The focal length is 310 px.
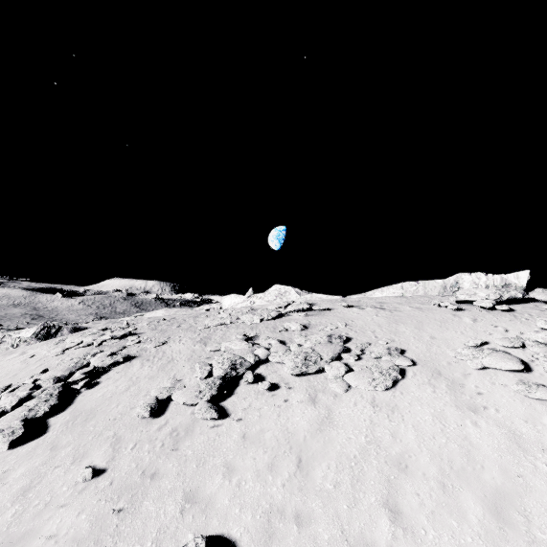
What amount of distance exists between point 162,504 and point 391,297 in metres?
19.0

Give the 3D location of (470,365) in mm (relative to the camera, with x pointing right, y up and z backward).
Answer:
(7075, -3335, -11410)

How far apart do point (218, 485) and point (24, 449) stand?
7193 millimetres

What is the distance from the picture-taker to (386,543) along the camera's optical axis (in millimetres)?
6493

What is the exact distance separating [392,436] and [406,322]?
7.91m

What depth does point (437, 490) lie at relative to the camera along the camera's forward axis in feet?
24.4

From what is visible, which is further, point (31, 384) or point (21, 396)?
point (31, 384)

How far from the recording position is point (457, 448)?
8.42m

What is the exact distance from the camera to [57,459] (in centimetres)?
943

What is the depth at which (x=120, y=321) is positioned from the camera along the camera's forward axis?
111 feet

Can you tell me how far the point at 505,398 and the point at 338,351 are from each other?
18.4ft

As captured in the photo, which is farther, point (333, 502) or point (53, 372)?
point (53, 372)

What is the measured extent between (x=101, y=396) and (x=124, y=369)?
2.46 m

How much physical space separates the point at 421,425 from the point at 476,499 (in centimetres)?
224

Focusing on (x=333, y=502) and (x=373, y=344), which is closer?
(x=333, y=502)

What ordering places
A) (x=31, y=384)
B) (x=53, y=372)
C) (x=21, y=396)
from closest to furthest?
(x=21, y=396) < (x=31, y=384) < (x=53, y=372)

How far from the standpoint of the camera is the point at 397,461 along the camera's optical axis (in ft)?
27.2

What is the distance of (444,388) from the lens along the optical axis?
421 inches

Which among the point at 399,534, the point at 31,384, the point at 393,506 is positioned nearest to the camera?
the point at 399,534

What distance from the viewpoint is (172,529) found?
7105mm

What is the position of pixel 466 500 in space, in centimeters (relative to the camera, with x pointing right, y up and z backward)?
(427, -507, -714)

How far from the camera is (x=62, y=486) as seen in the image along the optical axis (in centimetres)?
846

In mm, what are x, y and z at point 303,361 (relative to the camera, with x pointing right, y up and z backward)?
(1177, -3597, -12565)
